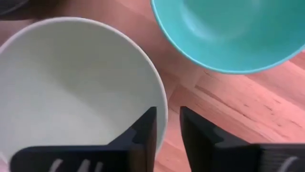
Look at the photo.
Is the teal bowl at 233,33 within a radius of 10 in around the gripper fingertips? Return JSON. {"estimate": true}
